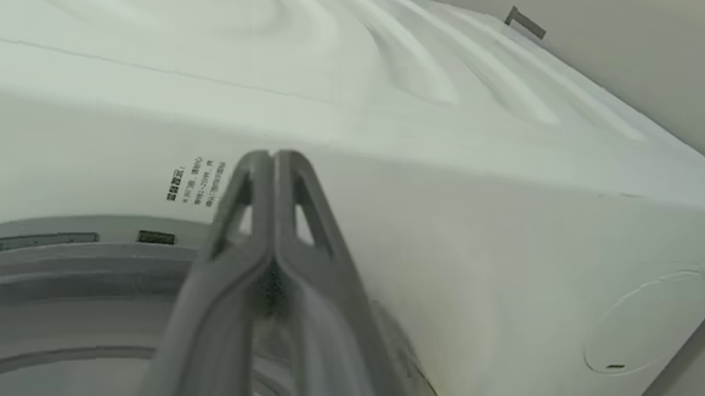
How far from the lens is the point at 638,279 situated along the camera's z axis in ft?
1.254

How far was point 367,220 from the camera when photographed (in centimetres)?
28.4

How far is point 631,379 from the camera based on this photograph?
44.6 centimetres

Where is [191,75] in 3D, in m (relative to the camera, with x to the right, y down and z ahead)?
(-0.068, -0.052, 0.246)

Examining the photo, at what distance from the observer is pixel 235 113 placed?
0.237 metres

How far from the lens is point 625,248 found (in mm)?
360

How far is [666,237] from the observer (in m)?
0.366

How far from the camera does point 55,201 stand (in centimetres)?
23.2

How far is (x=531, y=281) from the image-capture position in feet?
1.146

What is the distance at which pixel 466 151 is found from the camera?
298 millimetres
